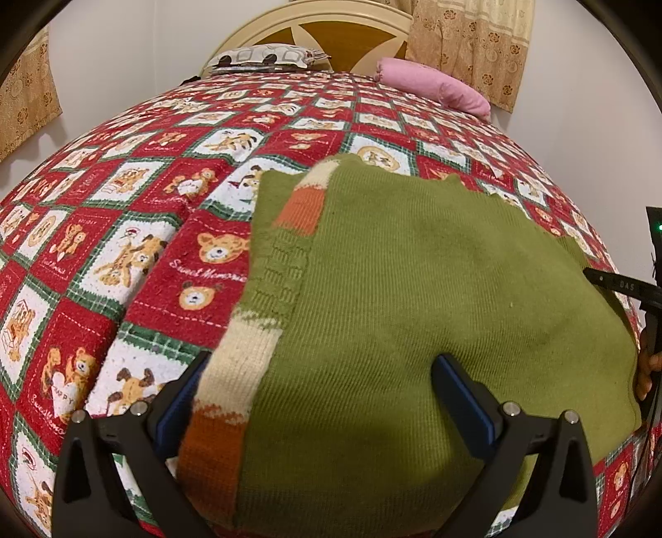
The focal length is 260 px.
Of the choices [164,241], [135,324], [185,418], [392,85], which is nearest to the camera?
[185,418]

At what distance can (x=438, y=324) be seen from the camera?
0.332 ft

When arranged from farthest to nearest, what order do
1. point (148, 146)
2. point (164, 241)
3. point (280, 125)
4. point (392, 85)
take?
point (392, 85)
point (280, 125)
point (148, 146)
point (164, 241)

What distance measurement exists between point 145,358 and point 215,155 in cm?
22.2

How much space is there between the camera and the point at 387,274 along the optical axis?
11.4 cm

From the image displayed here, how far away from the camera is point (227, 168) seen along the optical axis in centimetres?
22.9

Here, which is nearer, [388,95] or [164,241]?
[164,241]

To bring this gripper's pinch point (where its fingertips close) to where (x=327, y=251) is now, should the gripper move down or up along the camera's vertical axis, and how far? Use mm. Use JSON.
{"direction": "up", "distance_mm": 49}

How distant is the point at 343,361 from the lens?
0.284 ft

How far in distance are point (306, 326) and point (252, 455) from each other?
5.2 cm

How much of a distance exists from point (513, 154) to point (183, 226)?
784 millimetres

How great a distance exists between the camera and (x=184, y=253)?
5.63 inches

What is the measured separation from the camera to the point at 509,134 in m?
1.169

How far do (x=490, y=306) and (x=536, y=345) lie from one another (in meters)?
0.040

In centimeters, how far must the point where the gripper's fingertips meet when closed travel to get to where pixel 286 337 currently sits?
4.6

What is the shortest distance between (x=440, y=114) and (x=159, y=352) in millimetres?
870

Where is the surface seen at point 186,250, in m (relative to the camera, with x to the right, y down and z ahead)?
(-0.087, -0.020, 0.145)

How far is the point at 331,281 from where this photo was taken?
10.6 centimetres

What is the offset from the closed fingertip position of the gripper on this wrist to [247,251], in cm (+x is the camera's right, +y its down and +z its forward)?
(-4.6, -5.3, 2.0)

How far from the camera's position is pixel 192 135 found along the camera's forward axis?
0.263 meters

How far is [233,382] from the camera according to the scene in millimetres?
79

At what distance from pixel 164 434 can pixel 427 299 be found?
0.116 m

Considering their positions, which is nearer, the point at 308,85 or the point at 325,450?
the point at 325,450

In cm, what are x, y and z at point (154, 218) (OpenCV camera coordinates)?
(-13.5, -5.1, 16.7)

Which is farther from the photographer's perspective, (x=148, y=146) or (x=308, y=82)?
(x=308, y=82)

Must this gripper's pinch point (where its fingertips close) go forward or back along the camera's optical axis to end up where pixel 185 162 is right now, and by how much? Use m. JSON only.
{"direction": "forward", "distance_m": 0.091}

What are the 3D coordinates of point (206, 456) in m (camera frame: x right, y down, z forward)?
(-0.041, 0.062, 0.067)
